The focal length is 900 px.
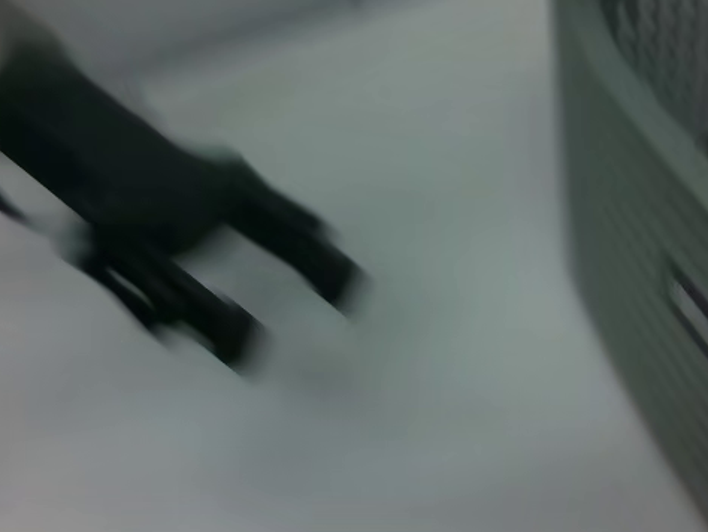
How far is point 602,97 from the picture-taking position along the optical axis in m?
0.32

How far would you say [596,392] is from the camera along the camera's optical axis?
0.44 m

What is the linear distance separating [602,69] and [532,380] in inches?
6.99

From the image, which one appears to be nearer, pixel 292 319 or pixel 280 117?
pixel 292 319

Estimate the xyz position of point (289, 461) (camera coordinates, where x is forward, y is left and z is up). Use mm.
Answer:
(443, 32, -96)

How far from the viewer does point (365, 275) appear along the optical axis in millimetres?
527

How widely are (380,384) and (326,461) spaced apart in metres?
0.05

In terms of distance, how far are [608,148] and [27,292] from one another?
1.296 feet

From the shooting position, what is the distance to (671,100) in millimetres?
451

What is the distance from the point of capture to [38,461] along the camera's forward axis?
0.47 metres

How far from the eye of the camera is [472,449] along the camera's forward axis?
1.404ft

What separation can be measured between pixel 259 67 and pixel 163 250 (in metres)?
0.40

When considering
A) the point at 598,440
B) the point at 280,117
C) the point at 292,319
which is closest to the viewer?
the point at 598,440

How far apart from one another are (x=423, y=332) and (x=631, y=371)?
11.8 centimetres

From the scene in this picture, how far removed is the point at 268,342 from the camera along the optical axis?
504 mm

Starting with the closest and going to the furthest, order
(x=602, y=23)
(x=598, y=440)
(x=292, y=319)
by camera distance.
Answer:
(x=602, y=23) → (x=598, y=440) → (x=292, y=319)

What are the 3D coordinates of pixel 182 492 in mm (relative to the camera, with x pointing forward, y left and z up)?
(443, 84, -111)

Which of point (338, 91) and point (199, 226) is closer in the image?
point (199, 226)

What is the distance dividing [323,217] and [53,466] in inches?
8.63

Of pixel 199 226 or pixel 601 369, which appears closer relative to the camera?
pixel 199 226

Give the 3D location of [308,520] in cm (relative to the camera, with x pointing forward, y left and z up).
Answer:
(41.7, 2.1, -11.8)

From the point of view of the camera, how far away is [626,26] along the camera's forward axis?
0.42 metres

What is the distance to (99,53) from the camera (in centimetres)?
68.6
